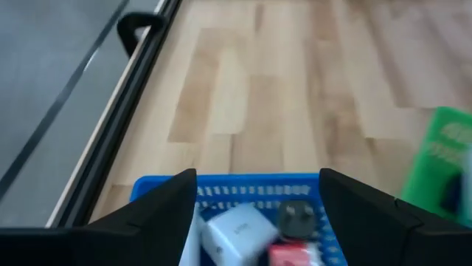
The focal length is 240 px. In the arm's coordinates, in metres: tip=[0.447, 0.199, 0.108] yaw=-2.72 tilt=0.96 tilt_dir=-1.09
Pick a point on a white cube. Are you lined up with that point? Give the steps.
White cube: at (235, 230)
Where the gripper would land if lowered straight down: (261, 223)
Gap right in the image ≈ -0.019 m
Gap up in the image ≈ -0.007 m
Image right, in the arm's axes = (cos(yaw), sin(yaw)) = (cos(-2.72), sin(-2.72)) = (-0.912, -0.409)
Image up, in the arm's axes = (-sin(yaw), cos(yaw)) = (0.409, -0.912)
Move = gap right * image right + gap up * image up = -0.019 * (-0.912, -0.409) + (-0.007) * (0.409, -0.912) = (0.014, 0.014) m
New position = tip + move = (0.447, 0.199) + (0.014, 0.014) = (0.461, 0.213) m
Length of the move = sqrt(0.014^2 + 0.014^2) = 0.01980 m
Lined up (within 0.02 m)? 0.01980 < 0.02, so yes
